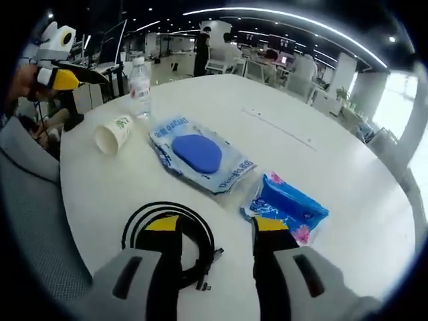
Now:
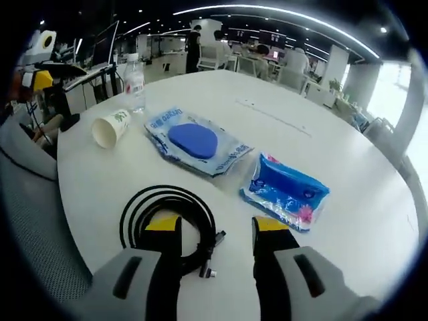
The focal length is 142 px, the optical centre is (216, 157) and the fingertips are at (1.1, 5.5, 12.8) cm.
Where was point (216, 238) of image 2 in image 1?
[214, 255]
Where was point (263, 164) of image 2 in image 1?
[266, 184]
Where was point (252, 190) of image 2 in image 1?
[252, 209]
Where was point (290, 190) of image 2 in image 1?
[290, 211]
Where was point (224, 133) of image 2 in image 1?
[229, 147]
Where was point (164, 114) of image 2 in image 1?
[169, 123]
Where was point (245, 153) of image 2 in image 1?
[248, 170]
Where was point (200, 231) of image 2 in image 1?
[200, 247]
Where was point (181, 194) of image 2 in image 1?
[182, 210]
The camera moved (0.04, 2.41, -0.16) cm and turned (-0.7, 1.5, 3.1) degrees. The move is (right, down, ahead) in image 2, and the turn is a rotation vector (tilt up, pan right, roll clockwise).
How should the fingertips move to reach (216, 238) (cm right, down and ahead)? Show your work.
Same point in image 1: (214, 255)
Lens distortion: too large to triangulate
Depth ≈ 14.9 cm
Right of the camera ≈ 0.0 cm
Down from the camera ≈ 9.7 cm
From the fingertips = (right, down, depth) - fingertips = (0.0, 9.7, 14.9) - (1.1, 5.5, 12.8) = (-1.1, 4.2, 2.1) cm
Between the fingers? no
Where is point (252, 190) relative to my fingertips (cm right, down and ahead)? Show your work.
Same point in image 1: (252, 209)
Lens distortion: too large to triangulate
Depth ≈ 20.2 cm
Right of the camera ≈ 5.4 cm
Down from the camera ≈ 4.8 cm
From the fingertips = (right, down, depth) - fingertips = (5.4, 4.8, 20.2) - (1.1, 5.5, 12.8) = (4.3, -0.7, 7.4) cm
Between the fingers? no
